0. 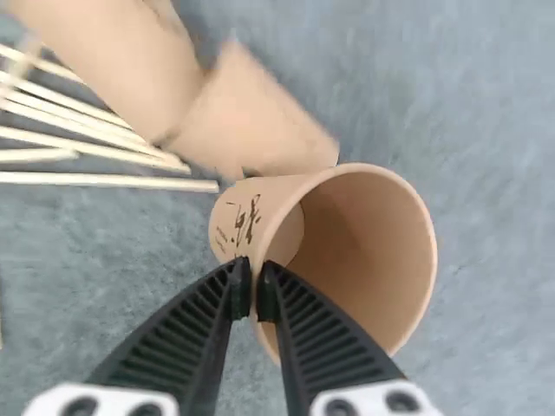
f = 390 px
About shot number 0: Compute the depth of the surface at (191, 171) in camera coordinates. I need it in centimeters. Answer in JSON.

{"estimate_cm": 26}

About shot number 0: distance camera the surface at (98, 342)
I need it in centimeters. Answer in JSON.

{"estimate_cm": 25}

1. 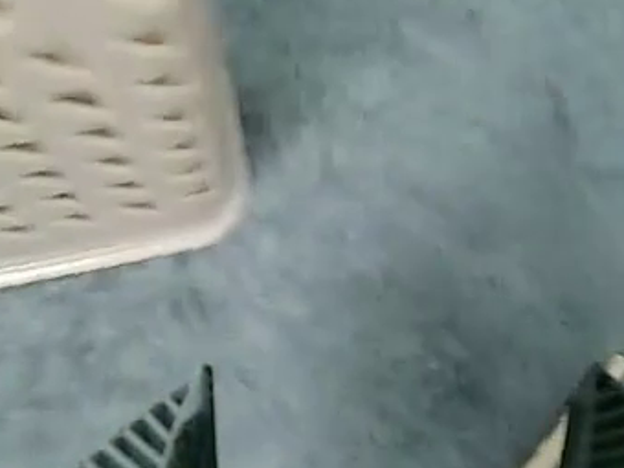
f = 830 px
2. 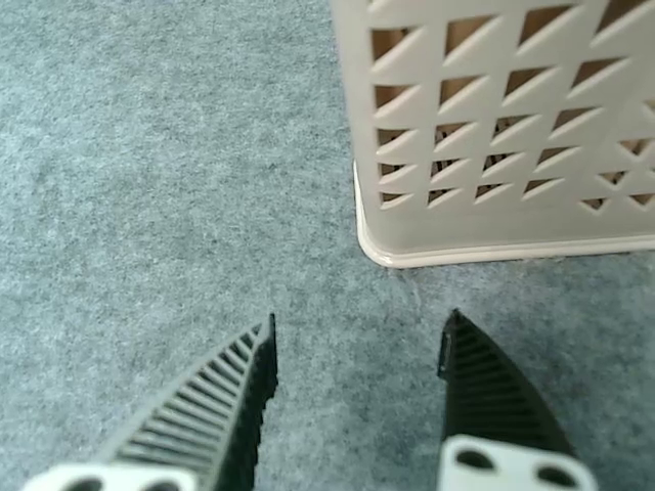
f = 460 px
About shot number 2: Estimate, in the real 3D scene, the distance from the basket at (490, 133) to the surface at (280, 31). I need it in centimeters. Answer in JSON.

{"estimate_cm": 19}

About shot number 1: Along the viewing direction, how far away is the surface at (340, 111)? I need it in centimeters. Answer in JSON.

{"estimate_cm": 24}

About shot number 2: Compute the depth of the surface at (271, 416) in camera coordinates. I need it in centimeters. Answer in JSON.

{"estimate_cm": 17}

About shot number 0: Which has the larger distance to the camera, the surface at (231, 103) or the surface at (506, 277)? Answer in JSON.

{"estimate": "surface at (506, 277)"}

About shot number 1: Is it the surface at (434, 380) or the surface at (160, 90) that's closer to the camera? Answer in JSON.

{"estimate": "surface at (160, 90)"}

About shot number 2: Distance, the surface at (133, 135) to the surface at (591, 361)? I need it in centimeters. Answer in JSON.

{"estimate_cm": 23}

